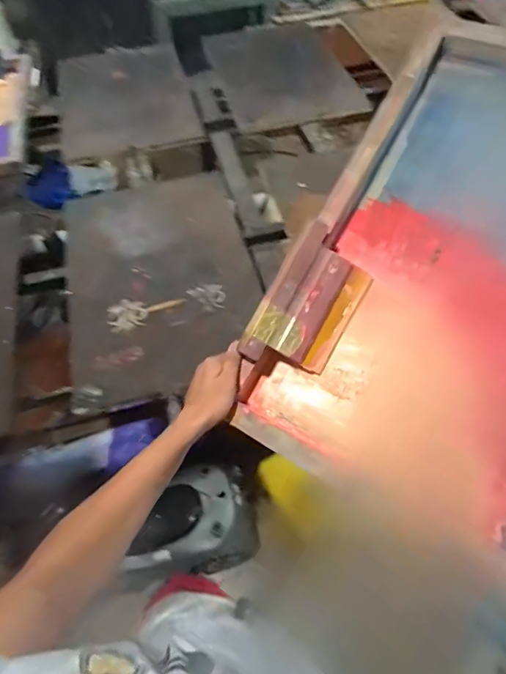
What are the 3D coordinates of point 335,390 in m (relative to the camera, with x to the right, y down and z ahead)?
(0.108, 0.070, 0.596)

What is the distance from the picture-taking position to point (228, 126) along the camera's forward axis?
1435 mm

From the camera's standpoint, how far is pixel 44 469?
1.560 metres

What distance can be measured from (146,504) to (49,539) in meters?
0.105

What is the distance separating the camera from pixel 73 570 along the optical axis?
1.527ft

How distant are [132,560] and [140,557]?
0.027 m

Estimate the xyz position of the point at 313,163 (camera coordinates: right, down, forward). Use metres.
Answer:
(0.175, -0.503, 1.316)

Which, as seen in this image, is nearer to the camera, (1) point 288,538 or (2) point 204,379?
(2) point 204,379

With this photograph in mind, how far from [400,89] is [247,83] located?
1.402 m

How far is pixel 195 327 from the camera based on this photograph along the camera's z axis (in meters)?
0.935

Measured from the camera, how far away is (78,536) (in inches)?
18.74

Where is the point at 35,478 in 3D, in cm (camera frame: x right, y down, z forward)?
(-75.1, 49.0, 156.6)

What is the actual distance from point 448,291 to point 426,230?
93mm

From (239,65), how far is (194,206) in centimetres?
100.2

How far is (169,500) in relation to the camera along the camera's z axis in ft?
4.508

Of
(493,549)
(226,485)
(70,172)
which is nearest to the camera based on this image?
(493,549)

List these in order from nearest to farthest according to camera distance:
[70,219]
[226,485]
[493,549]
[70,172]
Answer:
1. [493,549]
2. [70,219]
3. [226,485]
4. [70,172]

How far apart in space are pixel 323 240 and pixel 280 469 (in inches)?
35.55

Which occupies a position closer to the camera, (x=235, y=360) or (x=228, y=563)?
(x=235, y=360)

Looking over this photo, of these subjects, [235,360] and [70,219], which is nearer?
[235,360]

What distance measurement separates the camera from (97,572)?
0.481 meters

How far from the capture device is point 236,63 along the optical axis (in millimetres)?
1806

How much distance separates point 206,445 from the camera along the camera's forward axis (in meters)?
1.504
